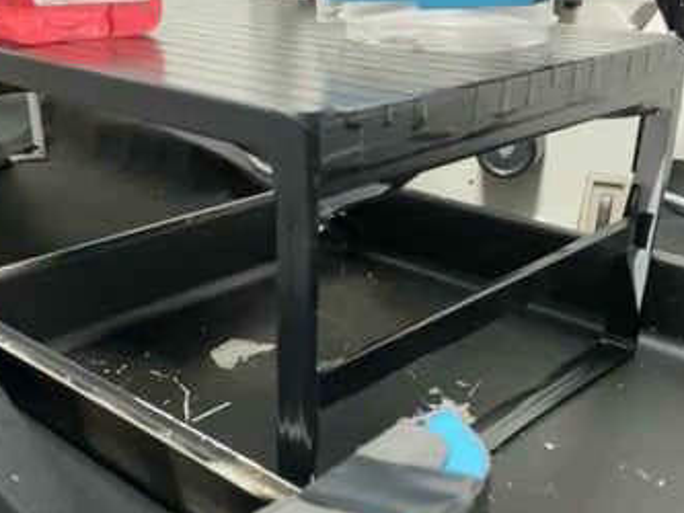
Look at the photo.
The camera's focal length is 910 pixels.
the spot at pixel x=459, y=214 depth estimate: 0.522 meters
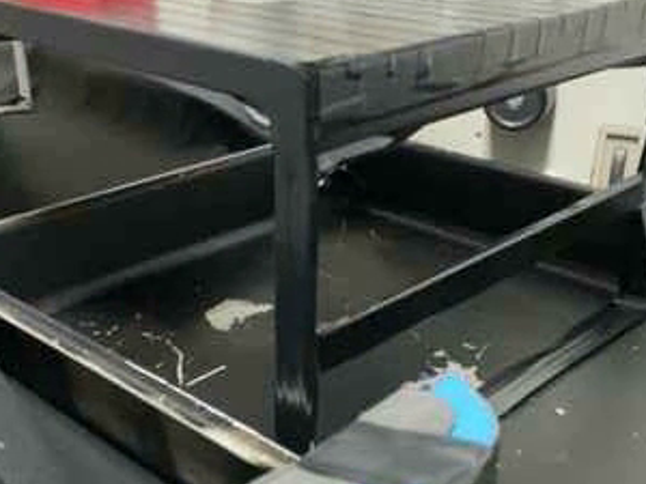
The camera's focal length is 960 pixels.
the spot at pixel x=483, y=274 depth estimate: 0.331 meters
